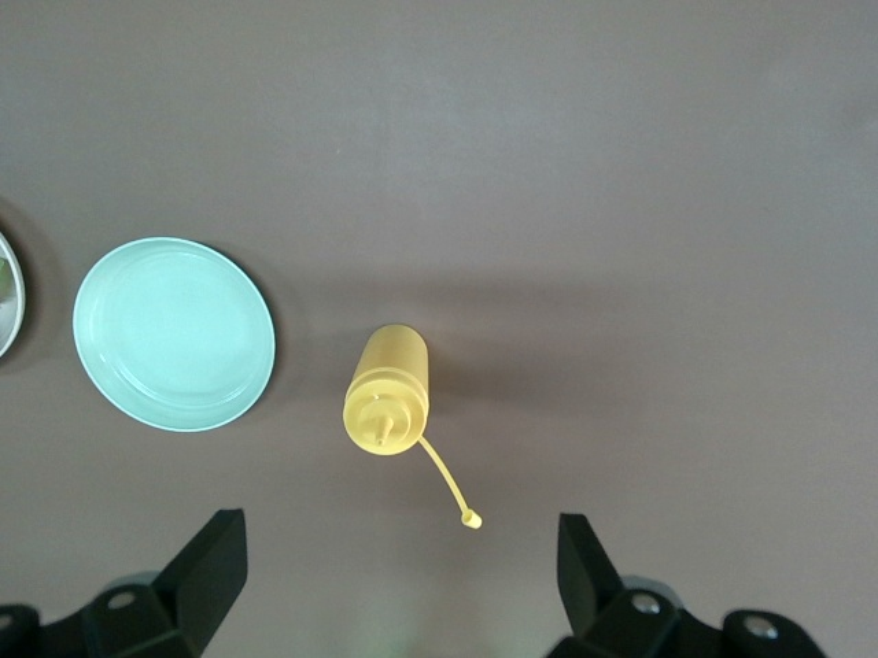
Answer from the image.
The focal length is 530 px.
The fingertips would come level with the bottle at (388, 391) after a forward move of 22.4 cm.
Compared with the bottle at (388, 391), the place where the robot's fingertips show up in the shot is lower.
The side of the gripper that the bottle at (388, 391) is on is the left.
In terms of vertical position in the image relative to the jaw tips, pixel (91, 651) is further down.
